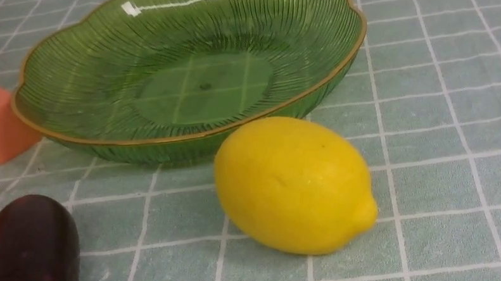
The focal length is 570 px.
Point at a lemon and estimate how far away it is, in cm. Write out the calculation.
Pixel: (292, 173)
Endpoints: (219, 201), (368, 170)
Size in the image = √((368 − 219)² + (201 − 170)²) = 152 px
Actual size ≈ 7.6 cm
Distance from the camera = focal length × actual size ÷ size in the image = 570 × 7.6 ÷ 152 = 28.5 cm
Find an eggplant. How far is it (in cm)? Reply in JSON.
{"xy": [30, 262], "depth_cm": 27.3}
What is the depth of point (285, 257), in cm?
30.6
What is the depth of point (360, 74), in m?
0.431
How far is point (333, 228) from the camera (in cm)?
27.2
